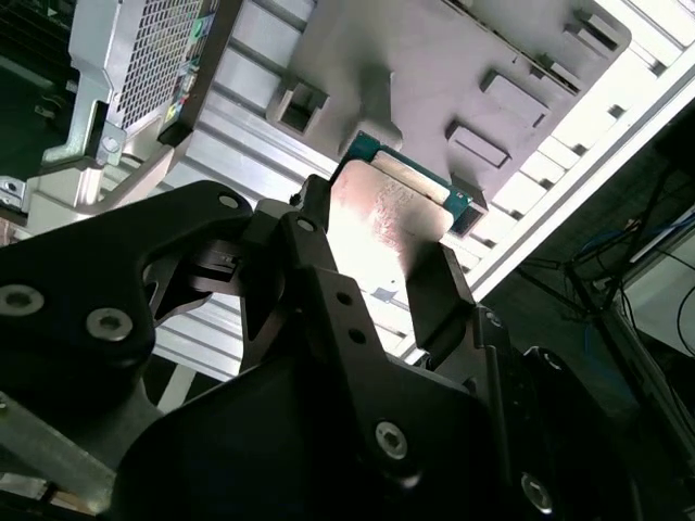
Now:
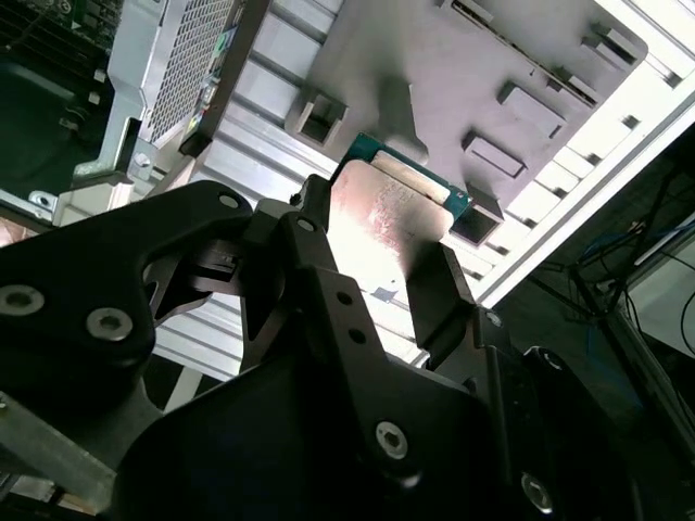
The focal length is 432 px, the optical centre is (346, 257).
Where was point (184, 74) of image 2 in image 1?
[155, 58]
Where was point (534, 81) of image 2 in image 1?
[517, 69]
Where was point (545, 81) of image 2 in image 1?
[528, 69]
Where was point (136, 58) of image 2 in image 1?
[97, 36]
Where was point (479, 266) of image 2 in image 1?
[466, 259]
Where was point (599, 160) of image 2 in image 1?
[585, 150]
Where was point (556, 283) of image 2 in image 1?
[551, 281]
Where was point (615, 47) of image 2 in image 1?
[597, 33]
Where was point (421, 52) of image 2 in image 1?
[402, 40]
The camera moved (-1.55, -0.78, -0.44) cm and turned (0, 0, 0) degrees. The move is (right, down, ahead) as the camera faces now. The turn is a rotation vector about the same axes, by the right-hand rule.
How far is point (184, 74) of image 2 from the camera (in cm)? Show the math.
Same point in image 1: (155, 58)
Lens distortion: small
Corrected for the turn = (155, 58) rotated by (0, 0, 0) degrees = (155, 58)
Shift in x = 155 - 184 = -29 px
Pixels from centre = 155 - 346 = -191 px
Depth = (focal length × move right - pixels from centre × move ahead) / shift = (432 × (-1.55) - (-191) × (-0.44)) / (-29) = (-669.6 - 84.04) / (-29) = -753.64 / (-29) = 26.0 cm
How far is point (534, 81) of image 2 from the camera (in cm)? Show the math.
Same point in image 1: (517, 69)
Lens distortion: small
Corrected for the turn = (517, 69) rotated by (0, 0, 0) degrees = (517, 69)
Shift in x = 517 - 534 = -17 px
Pixels from centre = 517 - 346 = 171 px
Depth = (focal length × move right - pixels from centre × move ahead) / shift = (432 × (-1.55) - 171 × (-0.44)) / (-17) = (-669.6 - (-75.24)) / (-17) = -594.36 / (-17) = 35.0 cm
